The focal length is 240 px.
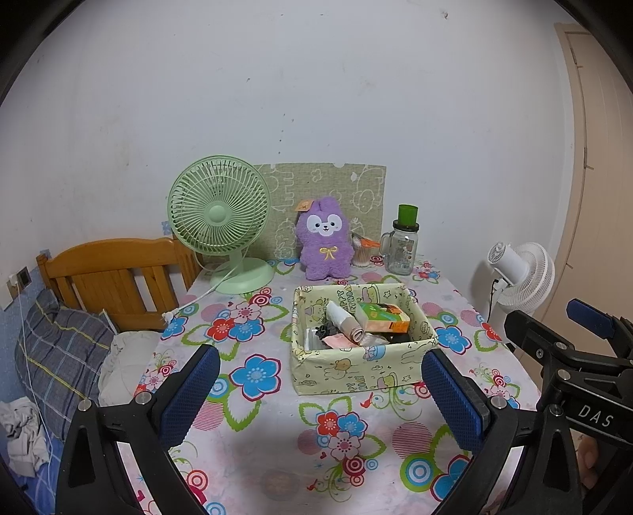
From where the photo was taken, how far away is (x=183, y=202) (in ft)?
1.357

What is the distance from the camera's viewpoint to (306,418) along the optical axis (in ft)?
0.975

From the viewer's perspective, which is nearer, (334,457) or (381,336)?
(334,457)

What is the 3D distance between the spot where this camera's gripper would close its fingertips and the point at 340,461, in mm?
224

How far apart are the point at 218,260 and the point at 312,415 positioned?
0.567 m

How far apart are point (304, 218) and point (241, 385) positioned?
0.438m

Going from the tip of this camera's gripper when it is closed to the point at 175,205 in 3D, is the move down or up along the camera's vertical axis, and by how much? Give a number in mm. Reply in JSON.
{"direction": "up", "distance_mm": 178}

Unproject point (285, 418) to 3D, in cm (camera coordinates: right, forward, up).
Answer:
(-4.8, 29.6, -19.7)

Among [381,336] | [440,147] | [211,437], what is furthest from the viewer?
[440,147]

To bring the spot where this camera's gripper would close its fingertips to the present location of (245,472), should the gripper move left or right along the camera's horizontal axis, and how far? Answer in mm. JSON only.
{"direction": "left", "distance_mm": 91}

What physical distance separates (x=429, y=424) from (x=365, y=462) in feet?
0.354

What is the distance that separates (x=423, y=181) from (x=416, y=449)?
0.702m

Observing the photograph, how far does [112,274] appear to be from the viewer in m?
0.648

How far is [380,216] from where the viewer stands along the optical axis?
0.711 metres

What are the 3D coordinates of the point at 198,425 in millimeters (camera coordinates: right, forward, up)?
(-172, 268, -211)

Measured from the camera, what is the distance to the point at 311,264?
2.015 feet

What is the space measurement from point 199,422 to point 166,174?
65.0 centimetres

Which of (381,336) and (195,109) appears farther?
(195,109)

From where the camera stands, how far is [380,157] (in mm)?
624

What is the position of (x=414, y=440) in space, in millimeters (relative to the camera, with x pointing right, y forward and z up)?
(128, 254, -219)

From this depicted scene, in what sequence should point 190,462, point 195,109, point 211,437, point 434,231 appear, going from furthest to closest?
point 434,231, point 195,109, point 211,437, point 190,462

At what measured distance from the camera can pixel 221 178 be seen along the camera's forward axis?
0.410 metres

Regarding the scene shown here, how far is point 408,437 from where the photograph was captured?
0.260m

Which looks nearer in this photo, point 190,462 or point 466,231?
point 190,462

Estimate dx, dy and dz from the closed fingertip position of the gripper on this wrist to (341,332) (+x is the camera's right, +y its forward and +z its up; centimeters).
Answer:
(3.5, 24.6, -5.2)

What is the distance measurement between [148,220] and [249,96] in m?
0.480

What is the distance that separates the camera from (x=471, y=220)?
743mm
